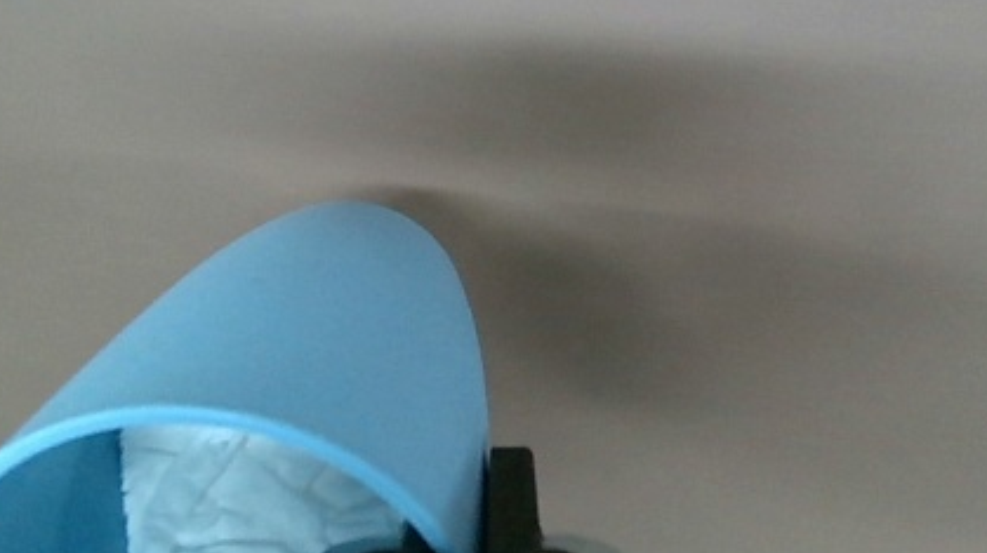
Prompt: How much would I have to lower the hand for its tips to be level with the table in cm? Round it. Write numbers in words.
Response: Eleven centimetres

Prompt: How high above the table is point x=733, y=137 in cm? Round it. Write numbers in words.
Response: Zero centimetres

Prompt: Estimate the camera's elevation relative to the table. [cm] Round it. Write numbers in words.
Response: Twenty-five centimetres

